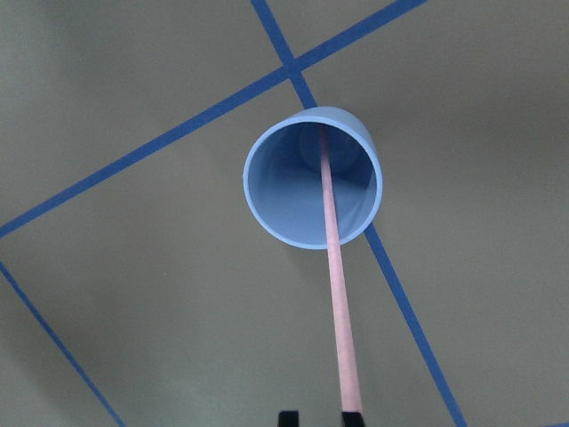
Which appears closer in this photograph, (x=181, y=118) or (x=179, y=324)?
(x=181, y=118)

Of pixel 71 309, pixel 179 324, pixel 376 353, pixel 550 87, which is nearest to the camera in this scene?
pixel 550 87

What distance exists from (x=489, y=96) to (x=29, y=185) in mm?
419

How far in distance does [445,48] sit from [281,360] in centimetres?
32.1

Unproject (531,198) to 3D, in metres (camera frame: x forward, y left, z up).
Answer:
(0.305, -0.183, 0.010)

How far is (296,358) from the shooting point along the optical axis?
0.416 m

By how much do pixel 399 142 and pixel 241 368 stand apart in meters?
0.287

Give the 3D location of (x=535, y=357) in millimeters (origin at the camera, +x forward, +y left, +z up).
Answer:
(354, -216, -125)

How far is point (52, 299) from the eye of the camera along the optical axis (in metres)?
0.465

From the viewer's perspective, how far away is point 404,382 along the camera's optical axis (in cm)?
39.6

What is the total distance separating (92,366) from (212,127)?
13.55 inches

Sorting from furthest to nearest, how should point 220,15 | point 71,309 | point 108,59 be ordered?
1. point 71,309
2. point 108,59
3. point 220,15

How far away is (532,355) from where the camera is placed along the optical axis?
354 millimetres

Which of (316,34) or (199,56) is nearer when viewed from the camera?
(316,34)

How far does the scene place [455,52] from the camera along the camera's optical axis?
28.0 cm

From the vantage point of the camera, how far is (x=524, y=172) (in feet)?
0.982

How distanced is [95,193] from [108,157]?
0.043 metres

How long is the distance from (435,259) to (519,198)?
0.258 feet

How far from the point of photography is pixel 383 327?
14.90 inches

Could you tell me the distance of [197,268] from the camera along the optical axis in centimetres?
40.1

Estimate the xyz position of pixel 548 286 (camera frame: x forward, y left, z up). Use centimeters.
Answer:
(32.8, -21.0, -5.9)

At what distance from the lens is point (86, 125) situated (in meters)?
0.368
